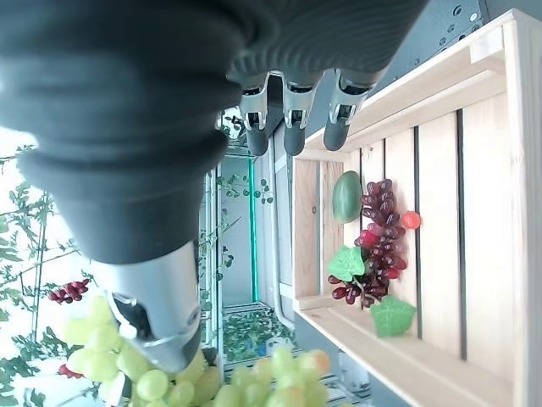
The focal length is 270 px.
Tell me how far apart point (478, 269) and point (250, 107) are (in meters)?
0.310

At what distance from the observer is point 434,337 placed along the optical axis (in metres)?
0.346

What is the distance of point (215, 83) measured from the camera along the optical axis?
0.056 metres

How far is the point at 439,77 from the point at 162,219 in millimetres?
314

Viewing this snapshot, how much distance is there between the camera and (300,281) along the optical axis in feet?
1.792

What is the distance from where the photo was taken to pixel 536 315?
0.602 ft

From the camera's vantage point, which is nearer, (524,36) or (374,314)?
(524,36)

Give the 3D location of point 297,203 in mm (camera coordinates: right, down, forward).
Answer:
(80, -26, 546)

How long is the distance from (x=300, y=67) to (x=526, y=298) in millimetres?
222

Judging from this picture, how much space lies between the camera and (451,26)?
323mm

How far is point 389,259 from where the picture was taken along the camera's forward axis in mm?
404

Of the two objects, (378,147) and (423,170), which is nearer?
(423,170)

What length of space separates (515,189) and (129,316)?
249 millimetres

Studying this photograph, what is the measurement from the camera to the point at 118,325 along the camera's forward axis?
0.259ft

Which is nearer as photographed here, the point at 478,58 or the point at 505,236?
the point at 478,58

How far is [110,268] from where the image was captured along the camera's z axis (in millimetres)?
67

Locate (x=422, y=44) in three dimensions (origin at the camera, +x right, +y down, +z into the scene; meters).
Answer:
(0.222, -0.233, 0.363)
